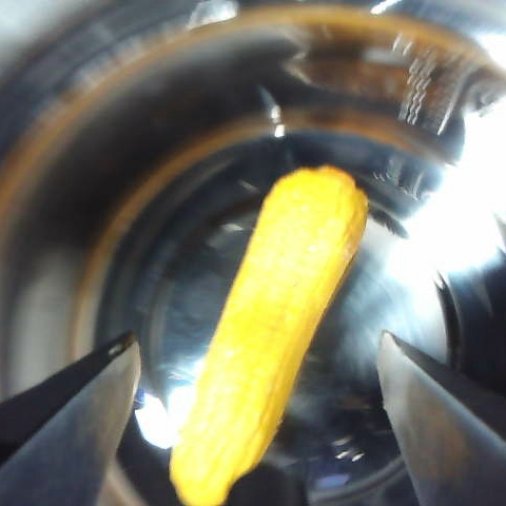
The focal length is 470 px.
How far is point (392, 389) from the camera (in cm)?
11.9
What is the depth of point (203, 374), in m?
0.17
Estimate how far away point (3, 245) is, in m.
0.18
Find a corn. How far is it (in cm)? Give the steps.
Pixel: (304, 245)
Edges: (220, 321), (303, 352)
Apparent size = sqrt((303 - 220)^2 + (352 - 321)^2) = 89 px
Physical size: about 3.3 cm
Depth = focal length * physical size / apparent size = 470 * 3.3 / 89 = 17.4 cm
